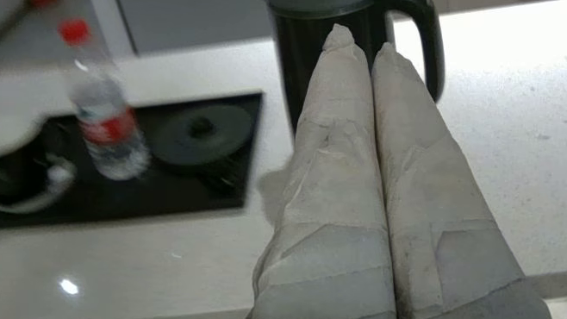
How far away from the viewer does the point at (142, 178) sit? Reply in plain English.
The depth at the point at (142, 178) is 29 inches.

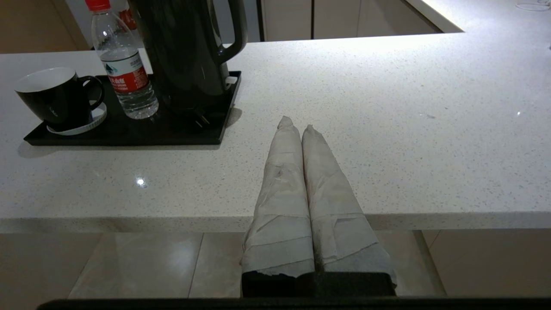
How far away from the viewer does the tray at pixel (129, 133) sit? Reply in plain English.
The depth at the tray at pixel (129, 133) is 19 inches.

